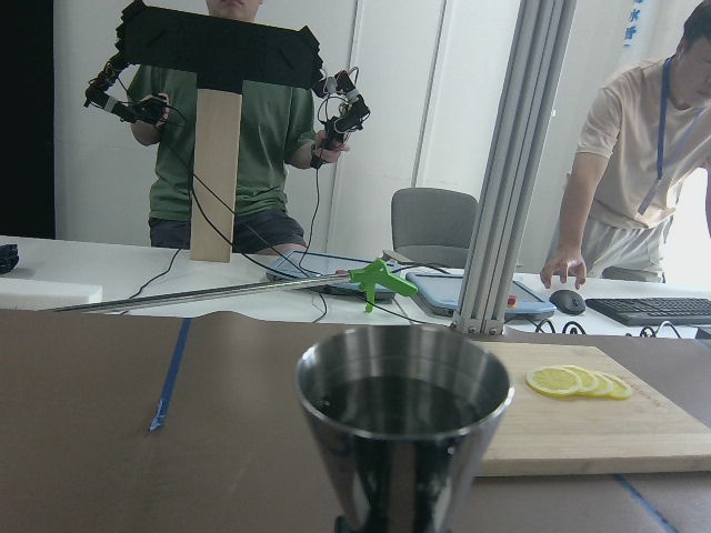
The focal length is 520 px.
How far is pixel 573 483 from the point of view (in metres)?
0.44

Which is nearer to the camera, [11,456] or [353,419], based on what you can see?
[353,419]

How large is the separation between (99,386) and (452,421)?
0.42 meters

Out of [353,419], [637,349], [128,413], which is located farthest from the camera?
[637,349]

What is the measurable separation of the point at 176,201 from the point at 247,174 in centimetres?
22.5

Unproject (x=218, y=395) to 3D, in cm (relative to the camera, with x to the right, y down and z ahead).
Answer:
(-13.3, 12.3, 50.1)

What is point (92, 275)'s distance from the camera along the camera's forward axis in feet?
3.45

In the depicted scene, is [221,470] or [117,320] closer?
[221,470]

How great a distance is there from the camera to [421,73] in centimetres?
252.8

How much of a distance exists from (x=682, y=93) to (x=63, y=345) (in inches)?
59.90

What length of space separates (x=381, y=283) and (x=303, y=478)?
64.2cm

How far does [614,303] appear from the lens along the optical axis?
1.30m

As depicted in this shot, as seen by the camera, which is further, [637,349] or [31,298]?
[31,298]

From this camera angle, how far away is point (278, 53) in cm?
115.0

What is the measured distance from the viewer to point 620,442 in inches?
18.94

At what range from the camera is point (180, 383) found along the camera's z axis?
1.686ft

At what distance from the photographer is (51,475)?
0.37m

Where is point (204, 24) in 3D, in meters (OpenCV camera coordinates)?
(-0.323, -0.523, 1.103)

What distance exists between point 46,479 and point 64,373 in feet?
0.51

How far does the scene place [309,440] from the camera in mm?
451

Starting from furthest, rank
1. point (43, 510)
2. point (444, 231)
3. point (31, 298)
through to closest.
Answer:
1. point (444, 231)
2. point (31, 298)
3. point (43, 510)

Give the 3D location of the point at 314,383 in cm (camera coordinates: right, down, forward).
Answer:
(-1.4, 3.8, 17.1)

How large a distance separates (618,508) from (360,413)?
349 millimetres
